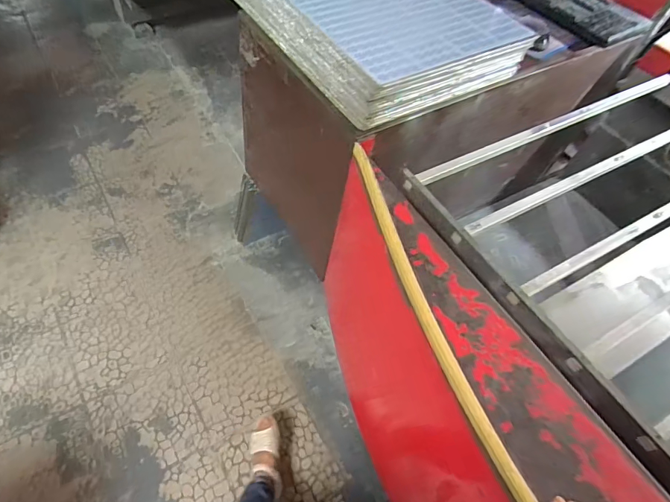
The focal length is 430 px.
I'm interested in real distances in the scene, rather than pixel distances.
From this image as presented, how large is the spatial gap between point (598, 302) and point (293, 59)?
0.637m

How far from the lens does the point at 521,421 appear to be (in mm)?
472

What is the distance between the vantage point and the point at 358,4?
30.86 inches

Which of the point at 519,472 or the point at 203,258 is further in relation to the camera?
the point at 203,258

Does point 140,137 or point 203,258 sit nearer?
point 203,258

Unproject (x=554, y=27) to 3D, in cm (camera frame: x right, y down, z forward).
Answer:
(48.2, -49.7, 102.3)

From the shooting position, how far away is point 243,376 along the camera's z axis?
4.565 feet

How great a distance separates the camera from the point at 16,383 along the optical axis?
49.70 inches

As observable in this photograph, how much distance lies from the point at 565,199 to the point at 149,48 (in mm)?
2322

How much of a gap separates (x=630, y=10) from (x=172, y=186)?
1626 millimetres

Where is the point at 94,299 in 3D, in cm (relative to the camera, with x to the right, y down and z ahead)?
(-88.8, 17.8, 147.4)

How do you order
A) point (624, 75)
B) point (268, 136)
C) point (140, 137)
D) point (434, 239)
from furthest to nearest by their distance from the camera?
point (140, 137) > point (624, 75) > point (268, 136) > point (434, 239)

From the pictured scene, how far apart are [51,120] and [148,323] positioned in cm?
136.1

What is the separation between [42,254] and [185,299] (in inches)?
23.75

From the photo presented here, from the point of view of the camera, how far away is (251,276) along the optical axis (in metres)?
1.604

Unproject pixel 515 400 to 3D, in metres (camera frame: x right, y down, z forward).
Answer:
(0.193, 0.164, 0.487)

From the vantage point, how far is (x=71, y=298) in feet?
4.792

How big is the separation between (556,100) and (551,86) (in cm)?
9.3

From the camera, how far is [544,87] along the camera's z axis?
96.3 cm

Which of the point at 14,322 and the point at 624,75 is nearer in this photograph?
the point at 624,75

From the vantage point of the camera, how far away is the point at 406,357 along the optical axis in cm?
81.9

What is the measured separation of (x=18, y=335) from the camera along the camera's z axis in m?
1.345

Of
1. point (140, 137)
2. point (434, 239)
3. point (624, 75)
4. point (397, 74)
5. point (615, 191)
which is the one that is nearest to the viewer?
point (434, 239)
